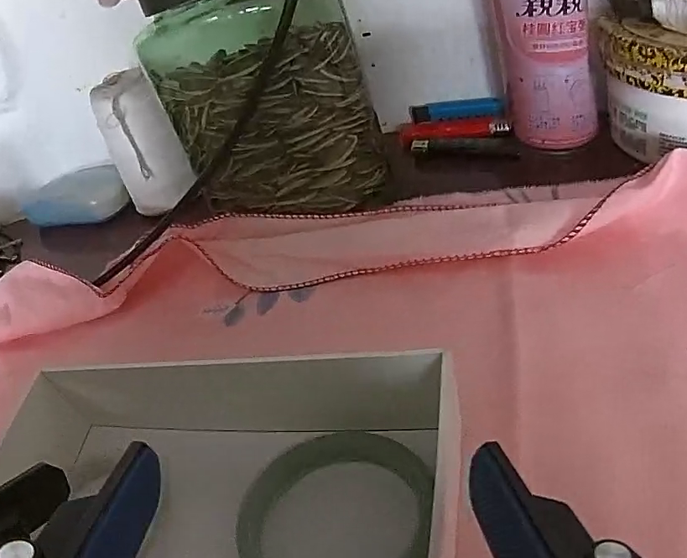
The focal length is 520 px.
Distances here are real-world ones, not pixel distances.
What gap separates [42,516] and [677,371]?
0.236 meters

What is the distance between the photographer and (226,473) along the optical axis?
19.6cm

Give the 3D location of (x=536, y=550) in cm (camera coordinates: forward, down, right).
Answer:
(7.1, 4.3, 3.2)

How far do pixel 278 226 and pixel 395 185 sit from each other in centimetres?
7.5

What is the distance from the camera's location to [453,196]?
0.279 meters

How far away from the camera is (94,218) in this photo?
0.428 meters

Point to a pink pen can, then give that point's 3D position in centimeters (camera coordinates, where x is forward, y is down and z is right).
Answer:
[544, 58], at (27.4, -13.4, 12.1)

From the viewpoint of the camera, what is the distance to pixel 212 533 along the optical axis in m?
0.176

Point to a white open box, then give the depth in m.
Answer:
(447,410), 0.145 m

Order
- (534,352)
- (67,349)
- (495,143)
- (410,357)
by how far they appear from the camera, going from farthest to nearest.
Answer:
(495,143)
(67,349)
(534,352)
(410,357)

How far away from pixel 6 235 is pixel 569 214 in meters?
0.556

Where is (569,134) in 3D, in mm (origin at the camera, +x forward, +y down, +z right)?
(304, -95, 147)

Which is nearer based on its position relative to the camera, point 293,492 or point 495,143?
point 293,492

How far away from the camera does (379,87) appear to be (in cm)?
37.6

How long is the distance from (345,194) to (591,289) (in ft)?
0.455

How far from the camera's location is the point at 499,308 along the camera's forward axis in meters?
0.224

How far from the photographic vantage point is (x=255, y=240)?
283mm

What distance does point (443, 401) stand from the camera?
14.3 centimetres

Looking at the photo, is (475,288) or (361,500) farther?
(475,288)
